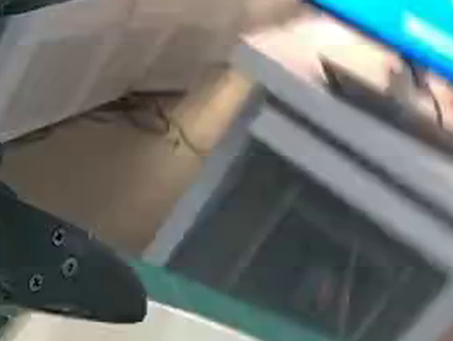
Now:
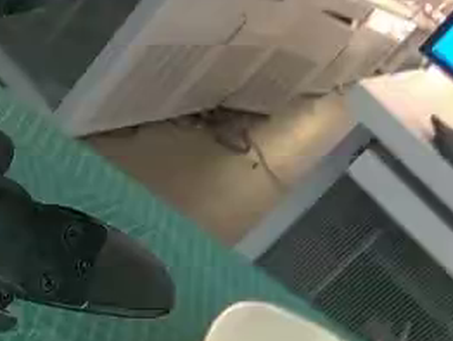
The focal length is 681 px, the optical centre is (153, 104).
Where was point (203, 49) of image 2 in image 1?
[99, 37]
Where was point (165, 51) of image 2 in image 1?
[59, 45]
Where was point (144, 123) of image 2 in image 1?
[56, 122]
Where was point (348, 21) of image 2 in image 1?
out of view
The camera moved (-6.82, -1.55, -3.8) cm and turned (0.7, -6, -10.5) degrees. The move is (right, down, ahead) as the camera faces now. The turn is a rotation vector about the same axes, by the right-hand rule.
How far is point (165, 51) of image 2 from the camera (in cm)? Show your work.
In image 1: (59, 45)
Lens distortion: small
Corrected for the turn = (59, 45) rotated by (-0.7, 6, 10.5) degrees = (142, 44)
Shift in x = 142 - 165 = -23 px
Pixels from centre = 142 - 153 = -11 px
Depth = (focal length × move right - pixels from centre × move ahead) / shift = (681 × (-6.82) - (-11) × (-3.8)) / (-23) = (-4644.42 - 41.8) / (-23) = -4686.22 / (-23) = 203.7 cm
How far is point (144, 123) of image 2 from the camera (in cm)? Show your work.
In image 1: (56, 122)
Lens distortion: small
Corrected for the turn = (56, 122) rotated by (-0.7, 6, 10.5) degrees = (125, 119)
Shift in x = 125 - 144 = -19 px
Pixels from centre = 125 - 153 = -28 px
Depth = (focal length × move right - pixels from centre × move ahead) / shift = (681 × (-6.82) - (-28) × (-3.8)) / (-19) = (-4644.42 - 106.4) / (-19) = -4750.82 / (-19) = 250.0 cm
